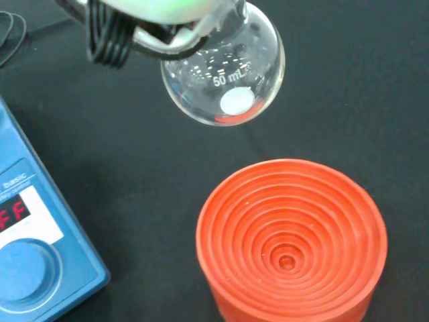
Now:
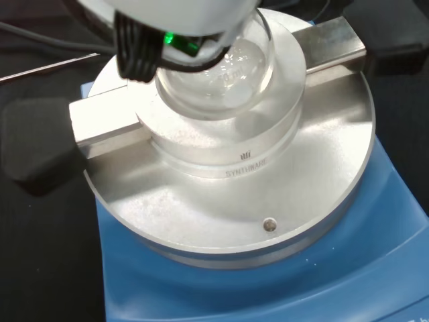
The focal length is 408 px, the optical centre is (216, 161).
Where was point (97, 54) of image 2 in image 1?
out of view
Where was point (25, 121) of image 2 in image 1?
out of view
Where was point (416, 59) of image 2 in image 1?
out of view
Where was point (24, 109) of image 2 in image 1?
out of view
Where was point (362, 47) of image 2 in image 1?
out of view
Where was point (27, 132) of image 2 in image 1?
out of view
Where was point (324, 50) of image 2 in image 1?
out of view
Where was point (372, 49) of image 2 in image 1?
out of view
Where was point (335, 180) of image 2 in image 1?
out of view
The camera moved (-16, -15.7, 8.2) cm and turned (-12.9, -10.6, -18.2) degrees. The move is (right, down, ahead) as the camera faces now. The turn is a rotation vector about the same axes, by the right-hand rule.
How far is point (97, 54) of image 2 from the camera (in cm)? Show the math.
Same point in image 1: out of view, so can't triangulate
Depth ≈ 34.7 cm
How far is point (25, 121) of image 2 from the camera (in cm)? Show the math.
Same point in image 1: out of view, so can't triangulate
Depth ≈ 17.7 cm
